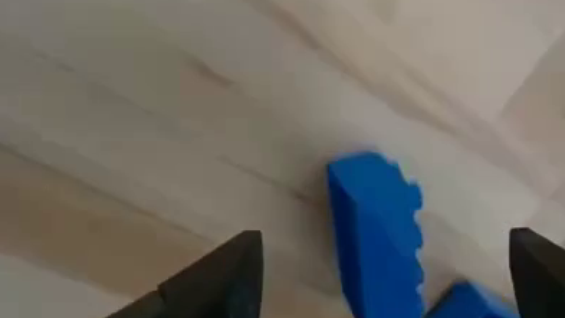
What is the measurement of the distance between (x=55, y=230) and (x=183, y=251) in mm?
40

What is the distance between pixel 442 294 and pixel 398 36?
0.380ft

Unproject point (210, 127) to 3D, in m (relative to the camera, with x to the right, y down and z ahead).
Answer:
(-0.022, -0.010, 0.149)

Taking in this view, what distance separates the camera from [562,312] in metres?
0.073

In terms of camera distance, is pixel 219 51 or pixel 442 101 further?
pixel 442 101

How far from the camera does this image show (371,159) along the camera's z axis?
0.159 meters

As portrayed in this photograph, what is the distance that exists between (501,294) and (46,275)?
0.185m

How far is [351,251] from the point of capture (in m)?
0.152

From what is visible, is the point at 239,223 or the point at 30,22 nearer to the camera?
the point at 30,22

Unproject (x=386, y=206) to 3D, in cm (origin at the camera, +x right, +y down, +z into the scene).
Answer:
(3.3, 1.5, 14.5)

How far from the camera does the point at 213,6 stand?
5.32 inches

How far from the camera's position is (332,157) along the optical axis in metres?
0.162

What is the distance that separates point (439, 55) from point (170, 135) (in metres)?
0.091

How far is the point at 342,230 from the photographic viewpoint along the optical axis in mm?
156

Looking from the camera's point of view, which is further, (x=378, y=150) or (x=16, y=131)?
(x=378, y=150)

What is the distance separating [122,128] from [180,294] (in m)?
0.083

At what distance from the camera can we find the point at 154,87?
141mm

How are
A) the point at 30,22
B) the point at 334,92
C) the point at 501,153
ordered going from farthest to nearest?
the point at 501,153 > the point at 334,92 > the point at 30,22

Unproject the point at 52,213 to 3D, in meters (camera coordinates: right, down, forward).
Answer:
(-0.071, 0.017, 0.151)

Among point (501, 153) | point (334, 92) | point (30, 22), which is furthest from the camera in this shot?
point (501, 153)

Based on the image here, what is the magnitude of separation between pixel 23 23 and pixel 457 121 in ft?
0.451

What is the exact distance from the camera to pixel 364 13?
0.144 m

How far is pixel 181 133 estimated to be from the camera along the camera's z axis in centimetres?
14.8
